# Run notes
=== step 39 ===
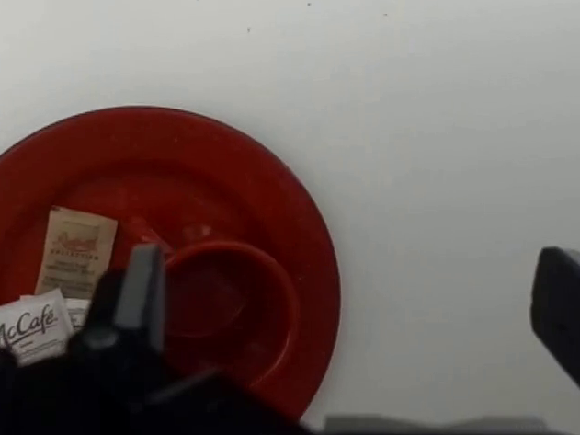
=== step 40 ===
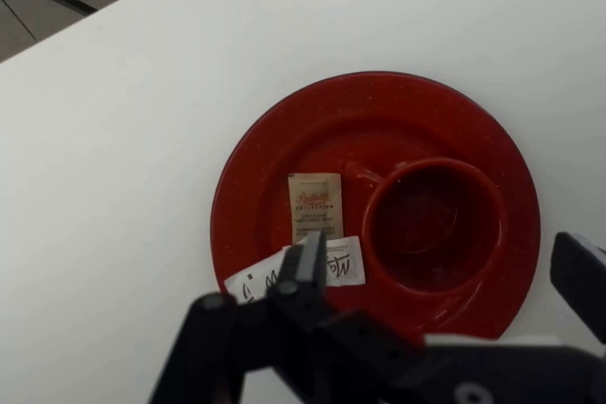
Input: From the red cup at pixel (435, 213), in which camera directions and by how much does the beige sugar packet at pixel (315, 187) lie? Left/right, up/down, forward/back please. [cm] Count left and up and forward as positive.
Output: [+9.8, +2.2, -0.6]
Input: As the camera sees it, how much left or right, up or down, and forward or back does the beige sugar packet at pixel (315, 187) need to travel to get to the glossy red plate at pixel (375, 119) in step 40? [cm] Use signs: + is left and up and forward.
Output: [-4.8, +5.2, -1.4]
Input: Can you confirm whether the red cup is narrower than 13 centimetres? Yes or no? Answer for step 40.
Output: Yes
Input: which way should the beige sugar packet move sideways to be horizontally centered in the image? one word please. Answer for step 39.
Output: right
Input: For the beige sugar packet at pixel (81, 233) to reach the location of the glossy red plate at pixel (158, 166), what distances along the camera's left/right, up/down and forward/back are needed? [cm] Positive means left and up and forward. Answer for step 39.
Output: [-4.9, +4.2, -0.4]
